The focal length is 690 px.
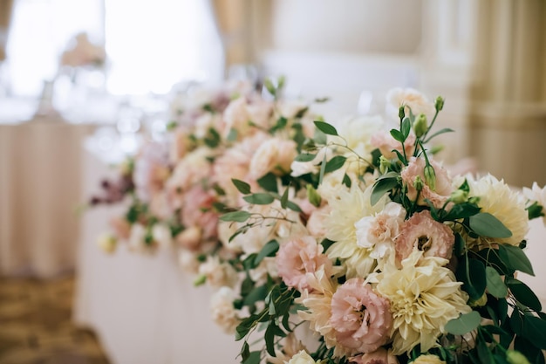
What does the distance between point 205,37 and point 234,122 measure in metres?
4.90

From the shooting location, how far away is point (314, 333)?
839 millimetres

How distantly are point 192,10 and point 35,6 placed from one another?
4.30 feet

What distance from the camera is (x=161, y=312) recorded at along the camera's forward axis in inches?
79.6

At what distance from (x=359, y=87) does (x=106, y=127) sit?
5.77 ft

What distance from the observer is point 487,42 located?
3795mm

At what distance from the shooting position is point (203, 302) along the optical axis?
5.41ft

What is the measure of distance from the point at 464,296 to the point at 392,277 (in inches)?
3.2

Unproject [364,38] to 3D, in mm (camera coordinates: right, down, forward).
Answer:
(642, -1007, 4863)

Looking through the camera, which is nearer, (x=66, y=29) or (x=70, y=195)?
(x=70, y=195)

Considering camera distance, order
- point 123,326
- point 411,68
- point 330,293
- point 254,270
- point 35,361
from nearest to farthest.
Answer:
point 330,293, point 254,270, point 123,326, point 35,361, point 411,68

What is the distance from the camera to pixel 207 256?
1445mm

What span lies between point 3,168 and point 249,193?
11.7ft

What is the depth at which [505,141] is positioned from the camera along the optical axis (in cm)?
381

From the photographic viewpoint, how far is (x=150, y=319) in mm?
2129

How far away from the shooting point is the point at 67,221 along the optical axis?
4.38 meters

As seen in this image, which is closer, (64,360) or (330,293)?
(330,293)

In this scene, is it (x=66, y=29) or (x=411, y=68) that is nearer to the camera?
(x=411, y=68)

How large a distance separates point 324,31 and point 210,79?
126cm

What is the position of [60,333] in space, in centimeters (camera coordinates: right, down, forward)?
(-105, 74, 340)

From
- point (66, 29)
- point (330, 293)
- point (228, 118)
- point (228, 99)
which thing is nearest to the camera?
point (330, 293)

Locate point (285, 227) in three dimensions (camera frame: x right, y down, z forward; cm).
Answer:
(2, 7, 99)

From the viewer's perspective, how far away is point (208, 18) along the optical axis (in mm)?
6043
